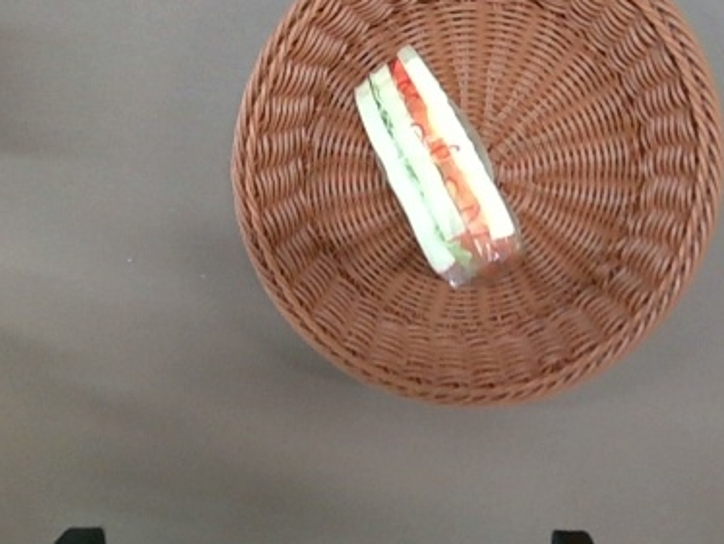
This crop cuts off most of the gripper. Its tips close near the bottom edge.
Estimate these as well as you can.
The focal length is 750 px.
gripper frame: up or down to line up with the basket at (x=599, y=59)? In the gripper's frame, the vertical direction toward the basket at (x=599, y=59) is up.
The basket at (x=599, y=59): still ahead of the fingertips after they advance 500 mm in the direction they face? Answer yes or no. no
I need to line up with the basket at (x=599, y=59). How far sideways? 5.7 in to the right to line up with the basket at (x=599, y=59).
